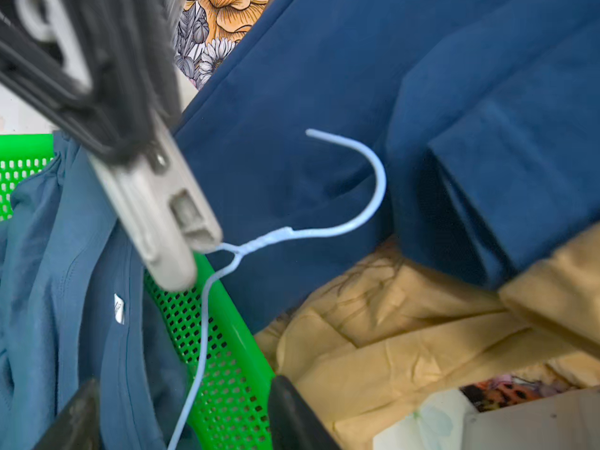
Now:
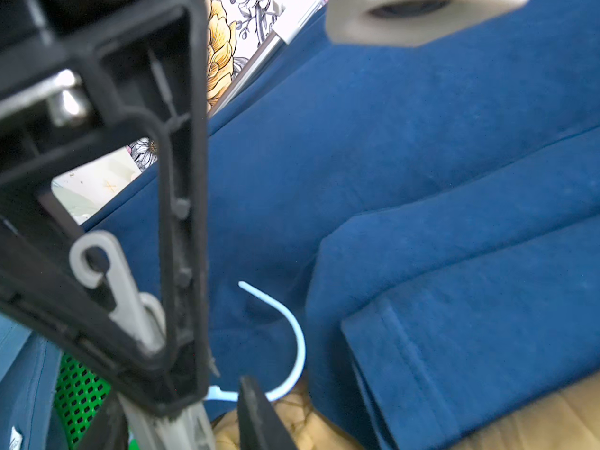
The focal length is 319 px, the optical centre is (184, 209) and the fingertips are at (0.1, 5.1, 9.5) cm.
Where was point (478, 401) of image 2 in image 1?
out of view
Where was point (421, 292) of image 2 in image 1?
[536, 71]
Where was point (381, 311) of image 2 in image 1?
[480, 110]
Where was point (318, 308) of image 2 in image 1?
[401, 141]
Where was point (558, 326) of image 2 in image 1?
out of view
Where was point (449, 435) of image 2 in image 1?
[572, 218]
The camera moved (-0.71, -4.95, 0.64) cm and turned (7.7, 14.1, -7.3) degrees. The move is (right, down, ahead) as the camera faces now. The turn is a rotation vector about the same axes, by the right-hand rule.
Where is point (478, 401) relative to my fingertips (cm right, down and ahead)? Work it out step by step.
Same point in image 1: out of view, so can't triangulate
Depth ≈ 12.2 cm
Right of the camera ≈ 11.3 cm
Down from the camera ≈ 6.9 cm
Offset = (right, down, depth) − fingertips = (11.3, 6.9, 12.2) − (0.1, 5.1, 9.5) = (11.2, 1.8, 2.7) cm
Is that point where the fingertips would close? no
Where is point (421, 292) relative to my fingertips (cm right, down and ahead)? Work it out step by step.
Same point in image 1: (536, 71)
Lens distortion: small, but non-square pixels can throw off triangulation
Depth ≈ 14.2 cm
Right of the camera ≈ 10.6 cm
Down from the camera ≈ 3.5 cm
Offset = (right, down, depth) − fingertips = (10.6, 3.5, 14.2) − (0.1, 5.1, 9.5) = (10.5, -1.6, 4.7) cm
Is that point where the fingertips would close? no
